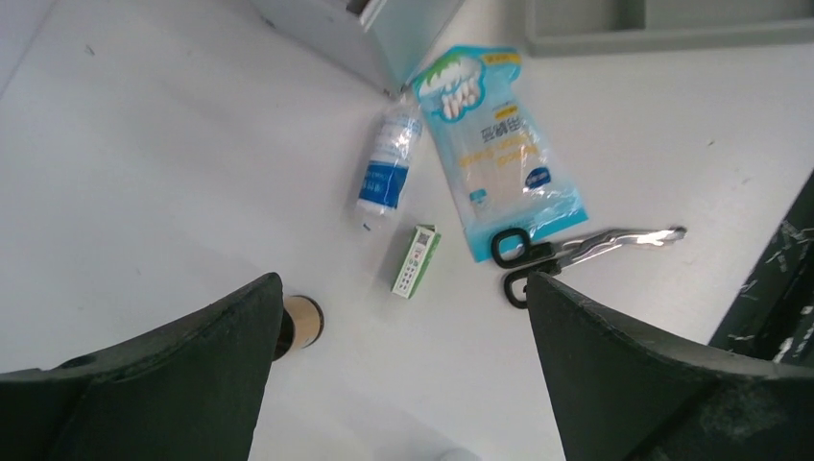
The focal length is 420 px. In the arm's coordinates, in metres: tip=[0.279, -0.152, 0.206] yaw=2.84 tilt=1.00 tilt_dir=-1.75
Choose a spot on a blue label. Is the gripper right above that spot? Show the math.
Blue label: at (385, 177)
Going straight down, the gripper lands at: (452, 280)
Gap right in the image ~ -0.049 m
Gap up in the image ~ 0.081 m
Image right, in the arm's axes = (cos(yaw), sin(yaw)) = (cos(2.84), sin(2.84)) = (-0.955, 0.297)
Image up, in the arm's axes = (-sin(yaw), cos(yaw)) = (-0.297, -0.955)
Move = gap right * image right + gap up * image up = -0.049 * (-0.955, 0.297) + 0.081 * (-0.297, -0.955) = (0.023, -0.092) m
Goal = tip + move = (0.279, -0.152) + (0.023, -0.092) = (0.302, -0.244) m
Length of the move = sqrt(0.023**2 + (-0.092)**2) = 0.095 m
Lined up (within 0.02 m)? 0.095 >= 0.02, so no
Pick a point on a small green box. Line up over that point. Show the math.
Small green box: at (425, 234)
Going straight down, the gripper lands at: (452, 280)
Gap right in the image ~ -0.017 m
Gap up in the image ~ 0.035 m
Image right, in the arm's axes = (cos(yaw), sin(yaw)) = (cos(2.84), sin(2.84)) = (-0.955, 0.297)
Image up, in the arm's axes = (-sin(yaw), cos(yaw)) = (-0.297, -0.955)
Move = gap right * image right + gap up * image up = -0.017 * (-0.955, 0.297) + 0.035 * (-0.297, -0.955) = (0.006, -0.038) m
Goal = tip + move = (0.279, -0.152) + (0.006, -0.038) = (0.285, -0.190) m
Length of the move = sqrt(0.006**2 + (-0.038)**2) = 0.038 m
Already lined up (within 0.02 m)? 0.038 >= 0.02, so no
